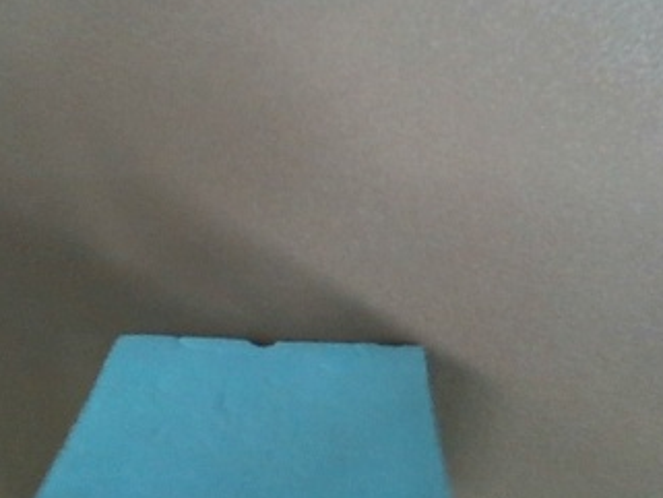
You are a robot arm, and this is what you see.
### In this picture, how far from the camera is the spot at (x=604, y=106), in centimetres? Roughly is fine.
About 14 centimetres.

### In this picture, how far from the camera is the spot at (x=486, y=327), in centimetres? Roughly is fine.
About 16 centimetres.

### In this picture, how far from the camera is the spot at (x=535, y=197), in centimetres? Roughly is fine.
About 15 centimetres.

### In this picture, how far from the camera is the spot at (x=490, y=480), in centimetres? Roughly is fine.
About 17 centimetres.

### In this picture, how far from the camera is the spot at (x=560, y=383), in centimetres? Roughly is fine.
About 16 centimetres.

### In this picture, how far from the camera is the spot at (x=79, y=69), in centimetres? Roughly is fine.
About 14 centimetres.

